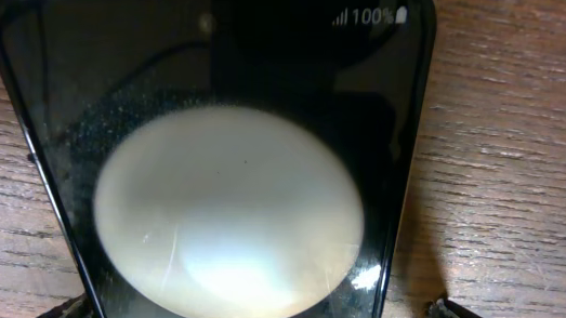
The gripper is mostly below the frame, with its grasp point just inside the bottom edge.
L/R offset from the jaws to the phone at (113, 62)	left by 27 mm
